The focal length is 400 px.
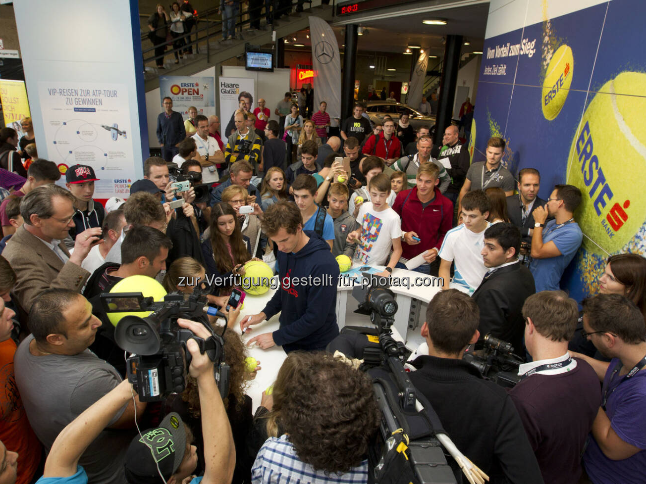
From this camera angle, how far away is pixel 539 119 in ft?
14.2

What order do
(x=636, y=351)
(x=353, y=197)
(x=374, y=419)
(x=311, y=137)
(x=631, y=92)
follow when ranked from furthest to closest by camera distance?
(x=311, y=137) → (x=353, y=197) → (x=631, y=92) → (x=636, y=351) → (x=374, y=419)

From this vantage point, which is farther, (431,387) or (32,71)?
(32,71)

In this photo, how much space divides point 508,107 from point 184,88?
755cm

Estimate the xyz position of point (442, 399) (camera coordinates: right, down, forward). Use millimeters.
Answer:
(452, 598, 1524)

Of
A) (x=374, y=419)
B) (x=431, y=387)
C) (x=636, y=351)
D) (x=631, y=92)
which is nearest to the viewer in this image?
(x=374, y=419)

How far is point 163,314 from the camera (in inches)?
54.1

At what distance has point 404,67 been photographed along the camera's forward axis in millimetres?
23798

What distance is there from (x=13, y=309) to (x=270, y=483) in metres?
1.96

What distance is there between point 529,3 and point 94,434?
5991mm

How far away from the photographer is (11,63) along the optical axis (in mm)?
11890

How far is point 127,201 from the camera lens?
2.84 m

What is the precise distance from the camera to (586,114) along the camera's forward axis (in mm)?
3445

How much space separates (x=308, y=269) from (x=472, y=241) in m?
1.55

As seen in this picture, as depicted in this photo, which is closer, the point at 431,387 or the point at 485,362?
the point at 431,387

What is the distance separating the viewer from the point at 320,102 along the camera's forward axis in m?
10.7

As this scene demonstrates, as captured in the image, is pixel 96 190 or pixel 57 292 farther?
pixel 96 190

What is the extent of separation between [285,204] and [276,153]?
165 inches

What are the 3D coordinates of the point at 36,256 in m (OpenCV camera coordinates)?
(-1.83, 0.09, 2.53)

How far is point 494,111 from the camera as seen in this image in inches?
234

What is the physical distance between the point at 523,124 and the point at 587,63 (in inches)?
48.4

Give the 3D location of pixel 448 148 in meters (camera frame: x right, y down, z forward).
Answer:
(1.85, -1.38, 5.93)

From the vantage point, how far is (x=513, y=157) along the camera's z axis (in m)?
4.92
